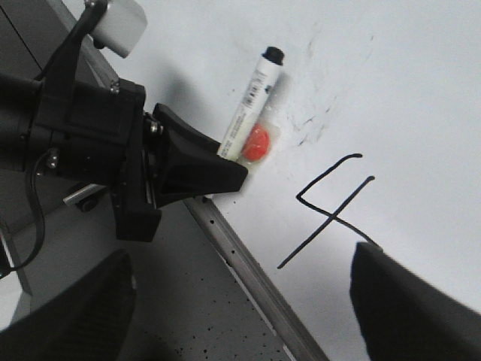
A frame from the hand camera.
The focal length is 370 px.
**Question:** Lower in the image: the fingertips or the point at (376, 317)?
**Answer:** the point at (376, 317)

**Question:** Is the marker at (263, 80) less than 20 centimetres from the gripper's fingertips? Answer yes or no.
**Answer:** yes

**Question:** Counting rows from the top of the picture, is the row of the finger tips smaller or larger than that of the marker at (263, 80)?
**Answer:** larger

